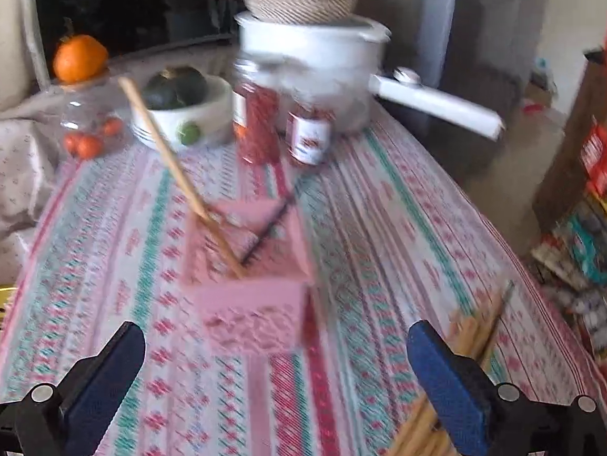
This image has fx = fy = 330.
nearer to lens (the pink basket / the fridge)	The pink basket
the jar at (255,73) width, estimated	5.6 centimetres
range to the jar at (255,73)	34.9 centimetres
